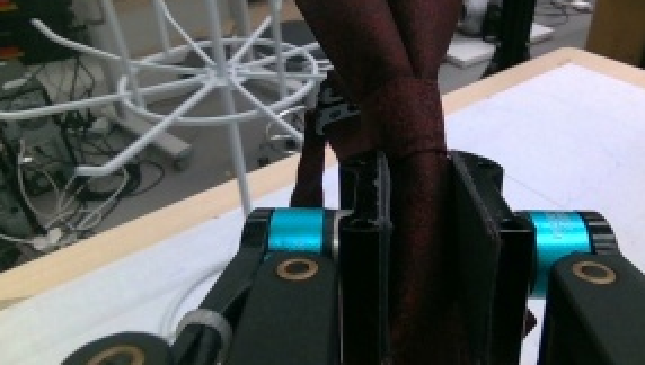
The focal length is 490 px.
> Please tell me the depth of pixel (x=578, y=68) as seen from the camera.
28.3 inches.
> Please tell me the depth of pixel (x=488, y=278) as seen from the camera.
3.1 inches.
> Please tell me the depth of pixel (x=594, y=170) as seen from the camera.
20.0 inches.
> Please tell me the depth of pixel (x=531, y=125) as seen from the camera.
23.3 inches.
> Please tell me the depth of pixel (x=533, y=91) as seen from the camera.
26.2 inches.
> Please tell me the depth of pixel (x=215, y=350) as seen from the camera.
2.6 inches.
